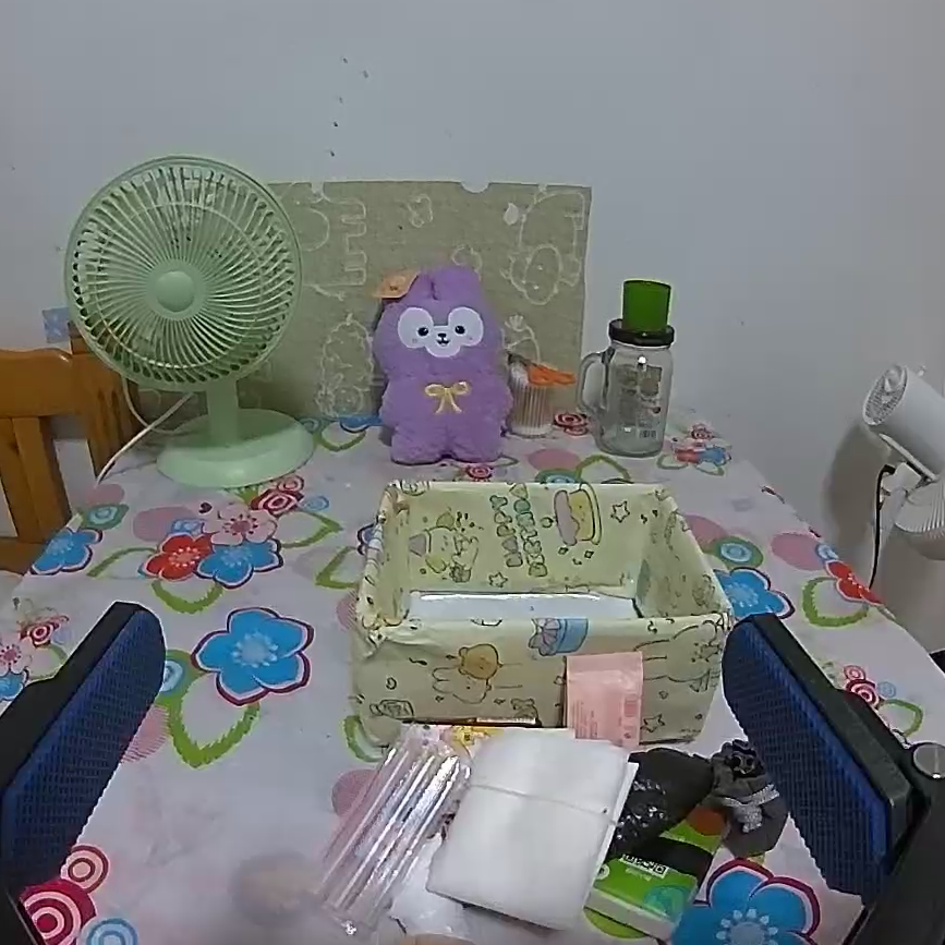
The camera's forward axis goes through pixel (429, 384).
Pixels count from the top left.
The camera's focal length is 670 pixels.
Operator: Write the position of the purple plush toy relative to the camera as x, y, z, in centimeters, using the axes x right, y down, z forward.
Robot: [-0.4, -7.7, 69.1]
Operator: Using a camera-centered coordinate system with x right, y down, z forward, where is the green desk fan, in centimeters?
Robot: [-21.2, -13.0, 51.2]
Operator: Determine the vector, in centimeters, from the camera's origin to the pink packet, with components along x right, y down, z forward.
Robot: [8.1, 13.2, 30.5]
